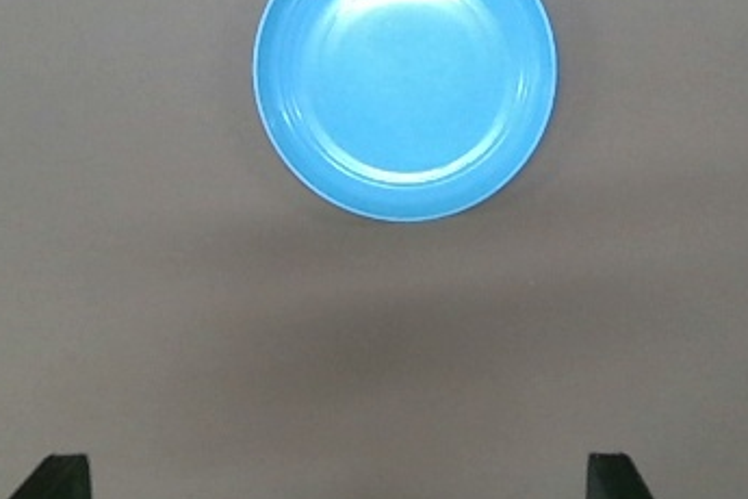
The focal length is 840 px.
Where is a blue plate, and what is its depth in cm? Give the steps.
Position in the image: (404, 48)
Edge pixels: (254, 69), (556, 69)
Span in the image = 556 − 254 = 302 px
Physical span ≈ 19.7 cm
Depth = focal length × physical span ÷ span in the image = 840 × 19.7 ÷ 302 = 54.8 cm
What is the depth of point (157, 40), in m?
0.572
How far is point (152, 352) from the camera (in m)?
0.608
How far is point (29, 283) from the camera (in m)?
0.602
